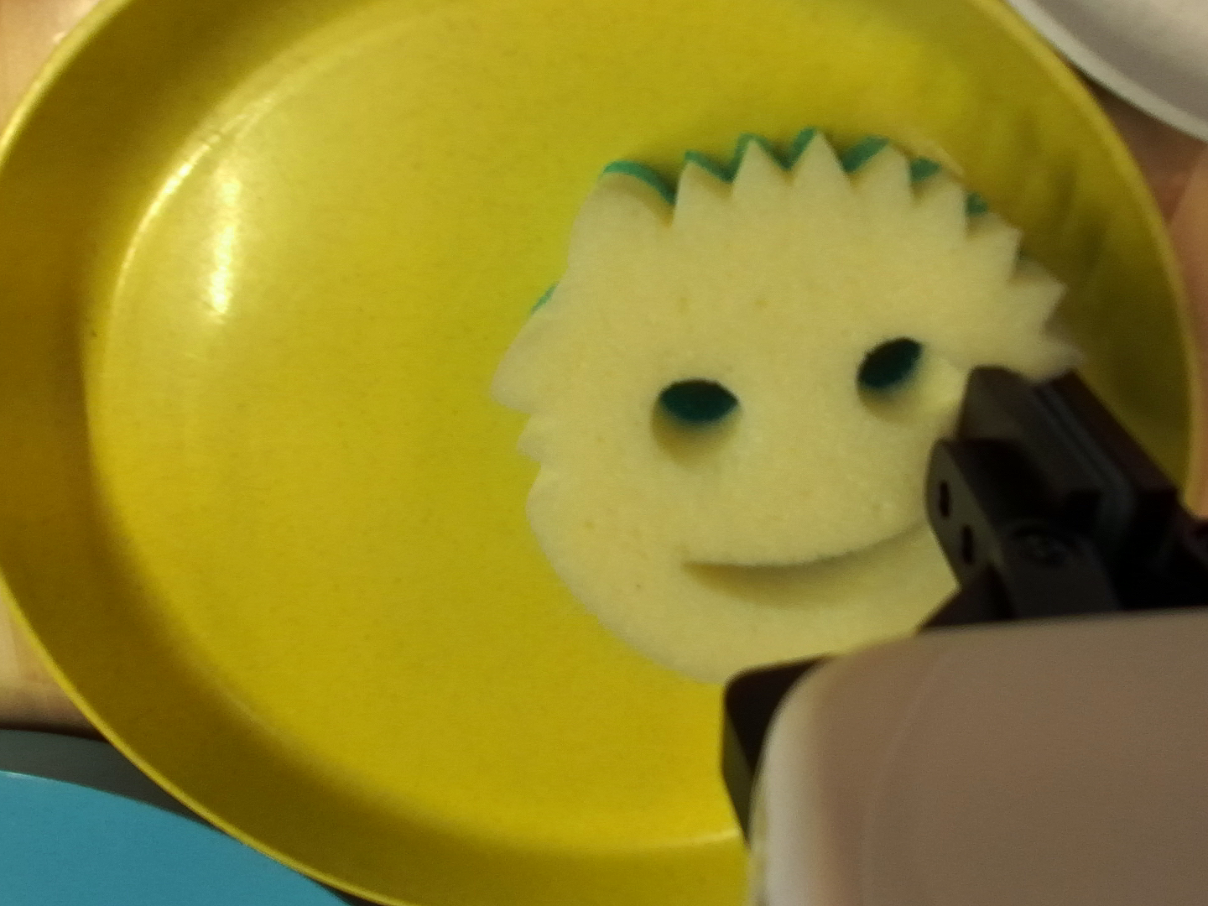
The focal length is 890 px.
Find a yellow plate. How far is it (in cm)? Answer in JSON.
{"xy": [283, 521], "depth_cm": 21.0}
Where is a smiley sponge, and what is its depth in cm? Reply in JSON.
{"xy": [777, 320], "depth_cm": 14.7}
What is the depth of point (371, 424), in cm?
19.8
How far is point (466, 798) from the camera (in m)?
0.251
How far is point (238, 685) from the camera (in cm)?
23.4
